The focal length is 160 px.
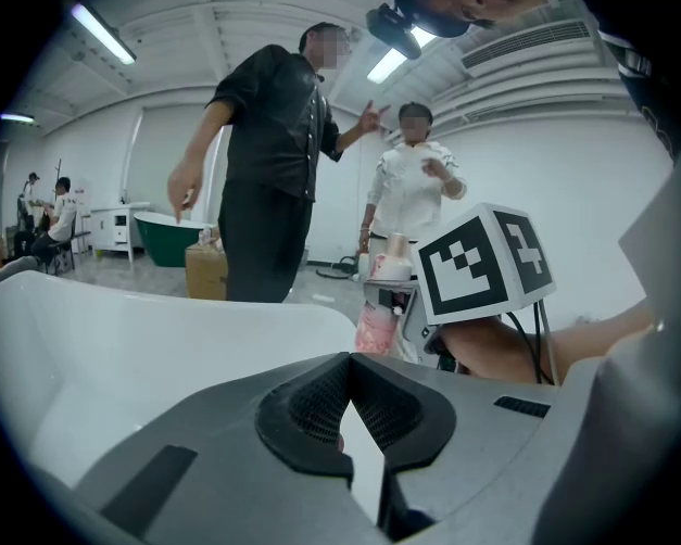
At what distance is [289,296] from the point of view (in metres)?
1.561

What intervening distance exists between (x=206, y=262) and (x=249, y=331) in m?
1.121

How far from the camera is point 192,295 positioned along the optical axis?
42.51 inches

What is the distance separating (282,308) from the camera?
35.1 cm

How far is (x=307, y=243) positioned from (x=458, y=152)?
2.612 metres

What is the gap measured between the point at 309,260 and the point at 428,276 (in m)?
2.717

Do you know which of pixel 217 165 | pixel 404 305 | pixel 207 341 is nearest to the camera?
pixel 404 305

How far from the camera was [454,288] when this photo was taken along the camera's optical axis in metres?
0.091

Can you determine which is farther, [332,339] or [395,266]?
[332,339]

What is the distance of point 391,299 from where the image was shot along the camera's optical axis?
165mm

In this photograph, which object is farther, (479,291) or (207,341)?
(207,341)

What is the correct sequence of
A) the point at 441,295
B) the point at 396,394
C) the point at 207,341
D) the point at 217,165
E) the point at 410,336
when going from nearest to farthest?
the point at 396,394
the point at 441,295
the point at 410,336
the point at 207,341
the point at 217,165

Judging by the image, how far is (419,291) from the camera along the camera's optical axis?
0.122 meters

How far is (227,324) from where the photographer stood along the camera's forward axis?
300 millimetres

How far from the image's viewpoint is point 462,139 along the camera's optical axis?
1.501 metres

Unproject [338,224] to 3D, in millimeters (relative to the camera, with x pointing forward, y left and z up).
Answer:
(2713, 38, 818)

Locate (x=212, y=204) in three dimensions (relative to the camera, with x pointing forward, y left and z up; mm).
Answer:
(2110, 2017, 1065)

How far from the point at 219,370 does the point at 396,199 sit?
0.996 metres

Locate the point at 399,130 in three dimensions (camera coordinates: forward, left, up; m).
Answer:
(2.028, -0.912, 2.241)

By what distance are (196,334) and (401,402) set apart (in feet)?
1.315

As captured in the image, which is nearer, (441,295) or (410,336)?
(441,295)

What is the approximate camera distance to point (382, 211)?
87.5 cm

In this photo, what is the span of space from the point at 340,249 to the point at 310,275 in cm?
84.8
